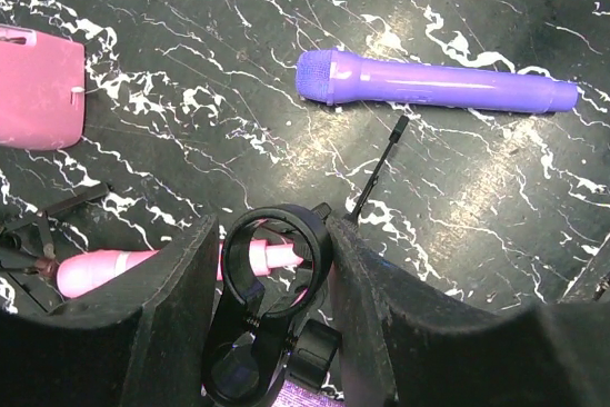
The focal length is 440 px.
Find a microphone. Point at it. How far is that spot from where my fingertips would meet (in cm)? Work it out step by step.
Where the fingertips would meet: pixel (271, 227), depth ~ 14.9 cm
Microphone: pixel (331, 76), depth ~ 36.4 cm
Forward = object depth - fingertip depth = 36.4 - 14.9 = 21.5 cm
Right of the fingertips ~ 4.7 cm
Down from the fingertips ~ -10.0 cm
Straight-line distance = sqrt(forward**2 + right**2 + down**2) = sqrt(21.5**2 + 4.7**2 + (-10.0)**2) = 24.2 cm
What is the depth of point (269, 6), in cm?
42.3
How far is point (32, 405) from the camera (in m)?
0.03
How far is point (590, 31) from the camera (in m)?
0.38
